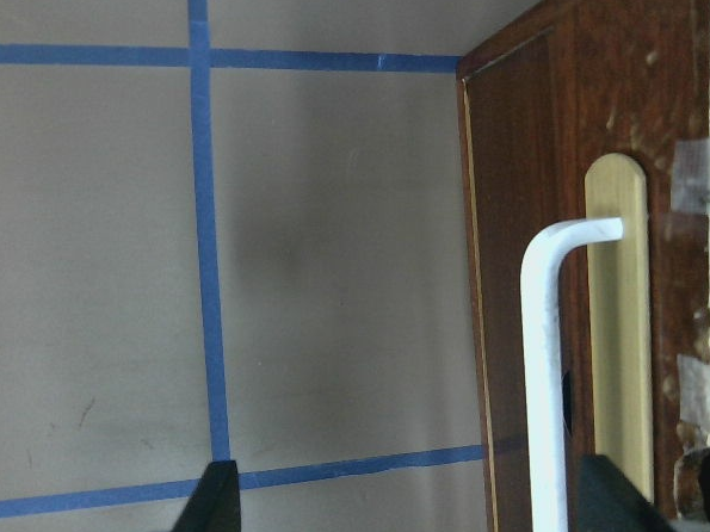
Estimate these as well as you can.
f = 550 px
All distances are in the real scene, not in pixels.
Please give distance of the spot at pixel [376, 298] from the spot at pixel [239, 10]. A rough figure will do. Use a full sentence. In the real scene, the spot at pixel [376, 298] and the spot at pixel [239, 10] are separated by 7 inches, point to point.
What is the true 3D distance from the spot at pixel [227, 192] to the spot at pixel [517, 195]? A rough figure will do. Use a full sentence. The vector from the spot at pixel [227, 192] to the spot at pixel [517, 195] has a length of 6 inches.
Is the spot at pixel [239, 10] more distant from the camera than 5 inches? yes
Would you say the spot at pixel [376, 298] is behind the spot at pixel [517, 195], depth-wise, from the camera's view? yes
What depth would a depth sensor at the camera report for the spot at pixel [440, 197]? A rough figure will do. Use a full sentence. Seen from the camera, the spot at pixel [440, 197] lies at a depth of 13 inches.
